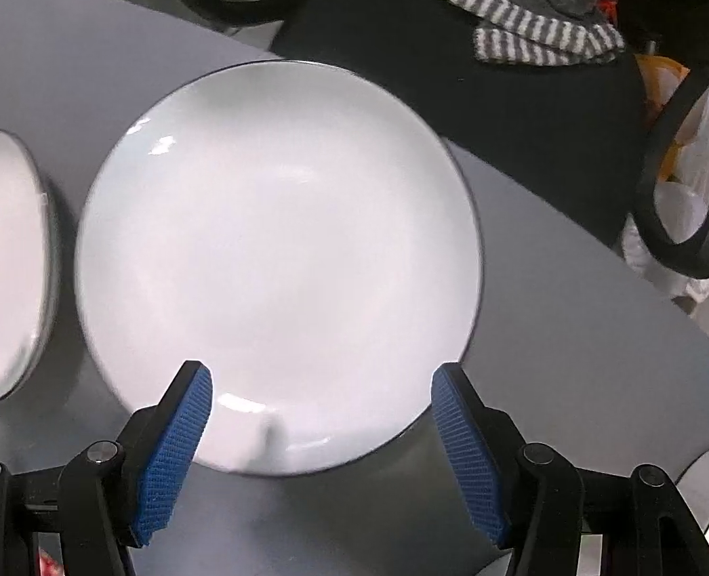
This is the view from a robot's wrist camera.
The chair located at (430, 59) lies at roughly forty-two centimetres from the camera.
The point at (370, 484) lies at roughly nineteen centimetres from the camera.
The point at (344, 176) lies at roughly eighteen centimetres from the camera.
